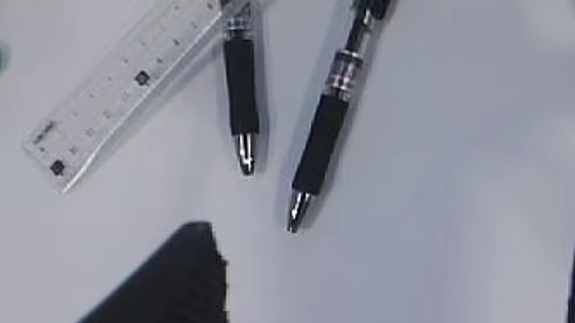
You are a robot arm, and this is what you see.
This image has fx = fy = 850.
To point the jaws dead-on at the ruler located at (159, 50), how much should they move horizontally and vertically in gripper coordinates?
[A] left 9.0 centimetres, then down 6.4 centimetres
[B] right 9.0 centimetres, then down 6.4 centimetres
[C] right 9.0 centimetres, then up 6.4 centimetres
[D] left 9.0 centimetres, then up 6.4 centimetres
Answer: [A]
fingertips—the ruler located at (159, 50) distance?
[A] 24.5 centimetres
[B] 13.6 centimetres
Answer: [A]
